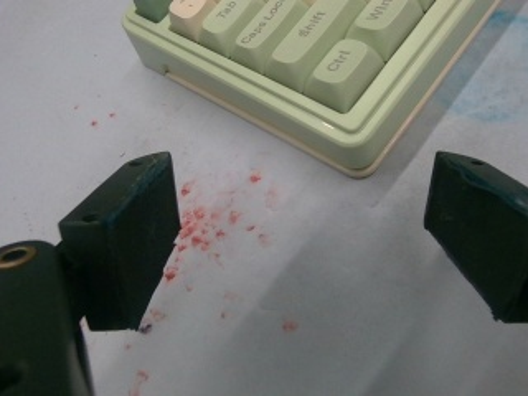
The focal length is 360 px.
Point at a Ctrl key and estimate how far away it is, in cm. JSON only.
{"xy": [348, 70], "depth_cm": 11.2}
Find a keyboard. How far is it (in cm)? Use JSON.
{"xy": [325, 70], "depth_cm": 11.5}
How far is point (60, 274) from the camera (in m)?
0.066
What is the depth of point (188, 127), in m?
0.168
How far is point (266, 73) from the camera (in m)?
0.131
